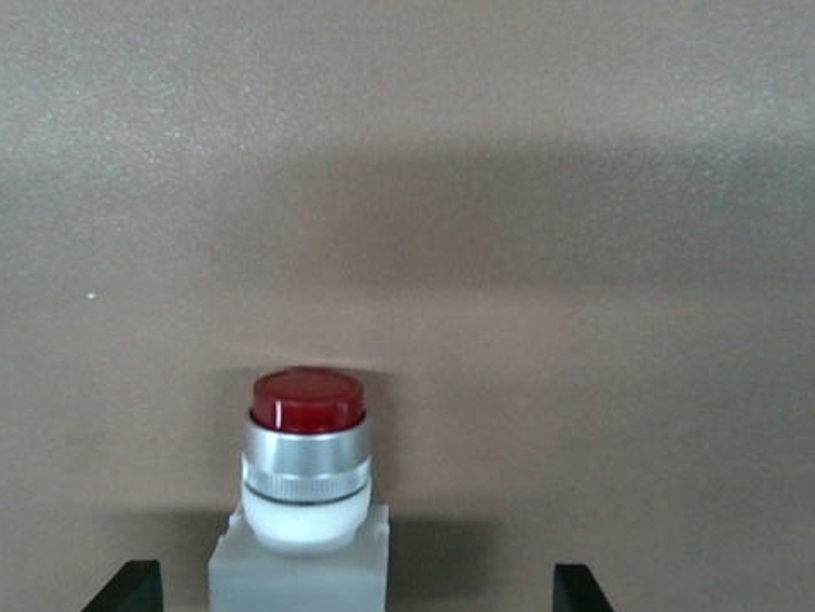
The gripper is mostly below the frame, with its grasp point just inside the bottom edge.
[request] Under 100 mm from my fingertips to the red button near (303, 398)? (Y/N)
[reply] Y
